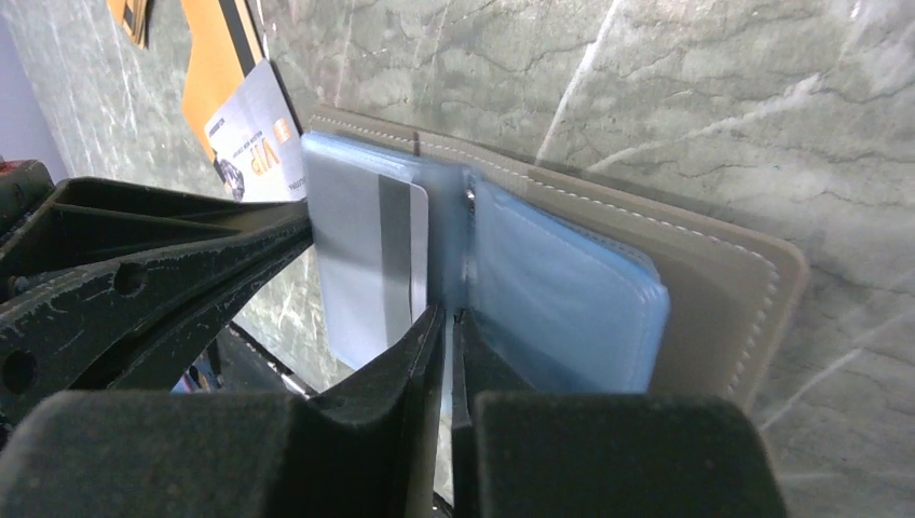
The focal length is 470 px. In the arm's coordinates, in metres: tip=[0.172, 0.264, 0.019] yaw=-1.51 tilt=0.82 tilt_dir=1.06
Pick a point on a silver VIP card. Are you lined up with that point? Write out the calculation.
Silver VIP card: at (258, 151)
Spot straight below the gripper: (468, 303)
Offset right in the picture ≈ -0.121 m
Offset up in the picture ≈ 0.032 m
Picture right, in the arm's axes = (cos(yaw), sin(yaw)) = (cos(-1.51), sin(-1.51)) = (0.061, -0.998)
Picture up, in the arm's axes = (-sin(yaw), cos(yaw)) = (0.998, 0.061)
Move = offset right × picture right + offset up × picture up = -0.121 × (0.061, -0.998) + 0.032 × (0.998, 0.061) = (0.025, 0.123) m
Goal = tip + move = (0.172, 0.264) + (0.025, 0.123) = (0.197, 0.387) m
Length of the move = √(0.025² + 0.123²) = 0.126 m
Lined up (within 0.02 m)? 0.126 ≥ 0.02, so no
